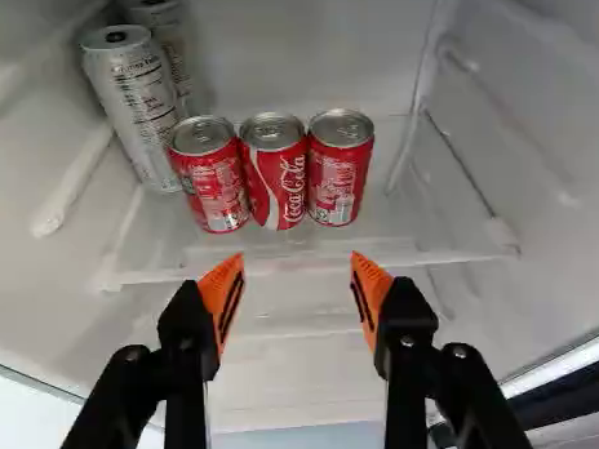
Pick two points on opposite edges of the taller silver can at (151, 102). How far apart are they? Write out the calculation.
Physical size: about 6.7 cm
Edge pixels: (111, 123), (176, 90)
Apparent size = sqrt((176 - 111)^2 + (123 - 90)^2) = 73 px
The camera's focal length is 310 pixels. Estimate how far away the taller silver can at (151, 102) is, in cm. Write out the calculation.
Distance = focal length * physical size / apparent size = 310 * 6.7 / 73 = 28.5 cm
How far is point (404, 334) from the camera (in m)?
0.13
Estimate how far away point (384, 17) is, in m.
0.40
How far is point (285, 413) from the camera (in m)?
0.51
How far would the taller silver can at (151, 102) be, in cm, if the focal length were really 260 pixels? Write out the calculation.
Distance = focal length * physical size / apparent size = 260 * 6.7 / 73 = 23.9 cm
